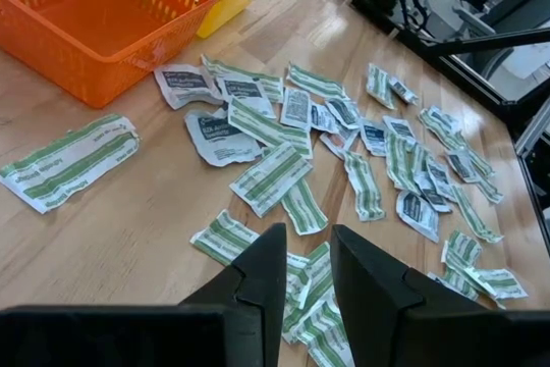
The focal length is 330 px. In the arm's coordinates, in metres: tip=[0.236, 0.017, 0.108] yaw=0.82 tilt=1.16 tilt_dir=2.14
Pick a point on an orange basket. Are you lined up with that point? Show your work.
Orange basket: pixel (79, 55)
Spot straight below the gripper: (199, 341)
Offset right in the picture ≈ -0.112 m
Offset up in the picture ≈ 0.121 m
Picture right, in the arm's axes = (cos(yaw), sin(yaw)) = (cos(0.82), sin(0.82)) = (0.682, 0.731)
Picture up, in the arm's axes = (-sin(yaw), cos(yaw)) = (-0.731, 0.682)
Move = offset right × picture right + offset up × picture up = -0.112 × (0.682, 0.731) + 0.121 × (-0.731, 0.682) = (-0.165, 0.001) m
New position = tip + move = (0.236, 0.017) + (-0.165, 0.001) = (0.071, 0.018) m
Distance to move = √((-0.165)² + 0.001²) = 0.165 m
Lined up (within 0.02 m)? 0.165 ≥ 0.02, so no
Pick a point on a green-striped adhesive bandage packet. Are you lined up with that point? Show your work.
Green-striped adhesive bandage packet: pixel (59, 169)
Spot straight below the gripper: (199, 341)
Offset right in the picture ≈ -0.103 m
Offset up in the picture ≈ 0.083 m
Picture right, in the arm's axes = (cos(yaw), sin(yaw)) = (cos(0.82), sin(0.82)) = (0.682, 0.731)
Picture up, in the arm's axes = (-sin(yaw), cos(yaw)) = (-0.731, 0.682)
Move = offset right × picture right + offset up × picture up = -0.103 × (0.682, 0.731) + 0.083 × (-0.731, 0.682) = (-0.131, -0.019) m
New position = tip + move = (0.236, 0.017) + (-0.131, -0.019) = (0.105, -0.002) m
Distance to move = √((-0.131)² + (-0.019)²) = 0.132 m
Lined up (within 0.02 m)? 0.132 ≥ 0.02, so no
